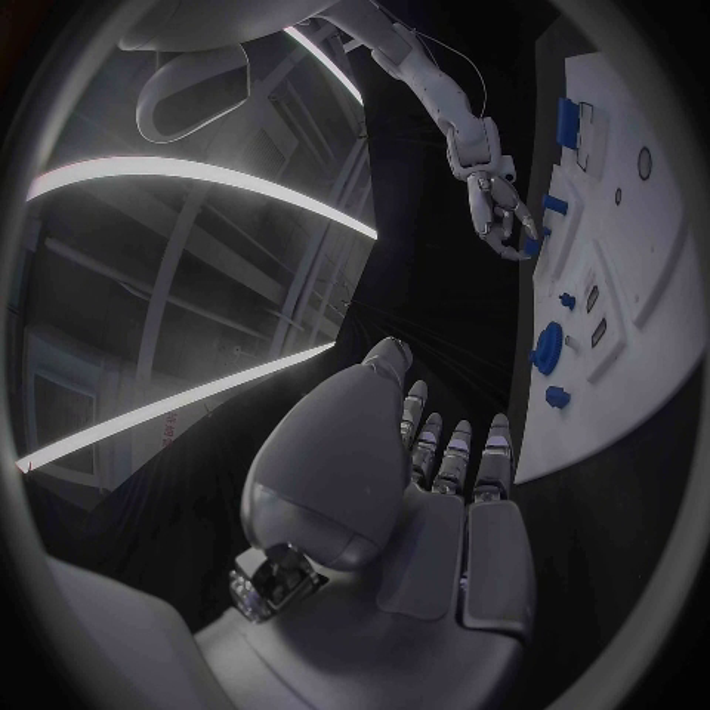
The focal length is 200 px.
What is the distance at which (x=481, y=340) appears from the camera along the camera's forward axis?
1038mm

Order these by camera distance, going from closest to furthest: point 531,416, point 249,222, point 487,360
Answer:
point 531,416 → point 487,360 → point 249,222

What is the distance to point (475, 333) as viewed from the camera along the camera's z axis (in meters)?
1.067

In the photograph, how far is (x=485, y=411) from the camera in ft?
2.743

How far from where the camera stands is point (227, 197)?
1.532 meters

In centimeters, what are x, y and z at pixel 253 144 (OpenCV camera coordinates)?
(-105.6, -171.2, 145.0)

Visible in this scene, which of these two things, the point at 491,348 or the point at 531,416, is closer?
the point at 531,416

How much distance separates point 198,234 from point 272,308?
43.21 inches

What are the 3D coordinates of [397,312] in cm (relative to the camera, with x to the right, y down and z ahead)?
(26.0, -23.8, 135.5)

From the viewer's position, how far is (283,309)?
7.456ft

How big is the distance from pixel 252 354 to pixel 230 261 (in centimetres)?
95.3

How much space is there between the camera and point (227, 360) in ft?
6.856

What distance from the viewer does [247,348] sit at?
223.3 centimetres

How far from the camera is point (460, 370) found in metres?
0.997

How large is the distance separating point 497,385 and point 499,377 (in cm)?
4.0

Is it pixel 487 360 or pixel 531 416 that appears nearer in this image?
pixel 531 416

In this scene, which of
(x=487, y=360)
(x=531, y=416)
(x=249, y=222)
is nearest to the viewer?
(x=531, y=416)

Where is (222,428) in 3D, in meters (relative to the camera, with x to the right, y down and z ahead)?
(-0.627, 0.264, 0.792)

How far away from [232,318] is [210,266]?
52.2cm

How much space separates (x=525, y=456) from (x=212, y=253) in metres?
2.267

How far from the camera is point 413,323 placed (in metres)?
1.268

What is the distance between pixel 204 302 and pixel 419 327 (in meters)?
1.975
